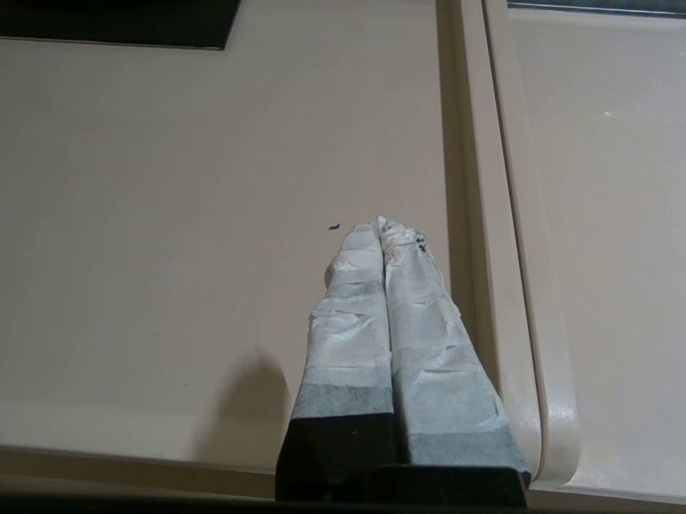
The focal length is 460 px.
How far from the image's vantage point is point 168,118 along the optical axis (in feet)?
0.966

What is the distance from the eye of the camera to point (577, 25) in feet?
1.118

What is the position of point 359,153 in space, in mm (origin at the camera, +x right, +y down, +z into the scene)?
(10, -63, 284)

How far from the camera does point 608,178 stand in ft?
0.901

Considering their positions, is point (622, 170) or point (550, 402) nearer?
point (550, 402)

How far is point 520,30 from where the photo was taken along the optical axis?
33.6cm

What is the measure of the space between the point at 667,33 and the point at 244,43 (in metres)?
0.311

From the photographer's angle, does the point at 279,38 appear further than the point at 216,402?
Yes

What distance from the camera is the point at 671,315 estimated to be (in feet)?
0.766

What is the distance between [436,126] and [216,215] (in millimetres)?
149

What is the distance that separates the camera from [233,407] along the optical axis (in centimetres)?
21.0

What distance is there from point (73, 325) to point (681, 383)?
0.977 ft

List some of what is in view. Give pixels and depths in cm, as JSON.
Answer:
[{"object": "raised divider", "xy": [492, 235], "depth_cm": 23.1}]

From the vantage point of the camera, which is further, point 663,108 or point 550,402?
point 663,108

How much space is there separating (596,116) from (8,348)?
14.33 inches

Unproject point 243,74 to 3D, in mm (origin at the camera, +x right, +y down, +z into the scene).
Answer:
(-67, -123, 311)

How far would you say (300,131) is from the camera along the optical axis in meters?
0.291

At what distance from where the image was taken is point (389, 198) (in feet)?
0.886
